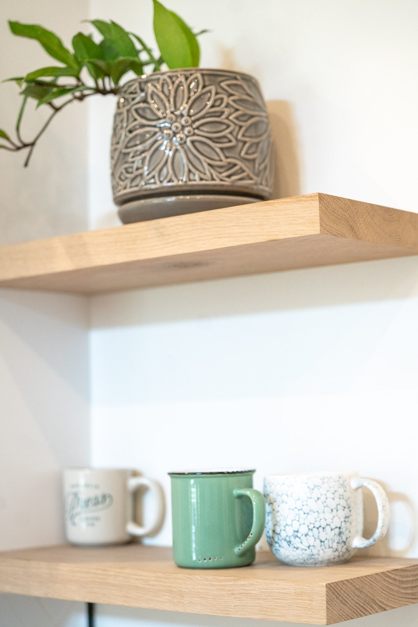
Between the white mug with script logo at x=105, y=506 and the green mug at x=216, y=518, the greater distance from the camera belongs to the white mug with script logo.
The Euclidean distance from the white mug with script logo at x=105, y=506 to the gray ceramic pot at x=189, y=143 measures 0.46 meters.
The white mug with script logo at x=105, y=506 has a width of 0.12 meters.
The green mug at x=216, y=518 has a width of 0.10 meters.
